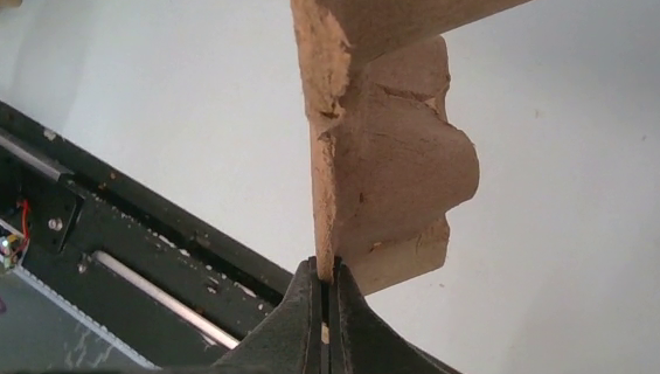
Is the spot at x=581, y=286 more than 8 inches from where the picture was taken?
yes
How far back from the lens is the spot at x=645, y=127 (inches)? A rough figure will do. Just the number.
14
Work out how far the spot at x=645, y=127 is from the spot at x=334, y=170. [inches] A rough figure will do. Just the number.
13
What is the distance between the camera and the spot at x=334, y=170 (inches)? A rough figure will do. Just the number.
4
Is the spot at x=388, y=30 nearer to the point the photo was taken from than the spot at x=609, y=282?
yes
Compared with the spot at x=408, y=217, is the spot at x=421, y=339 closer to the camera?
no
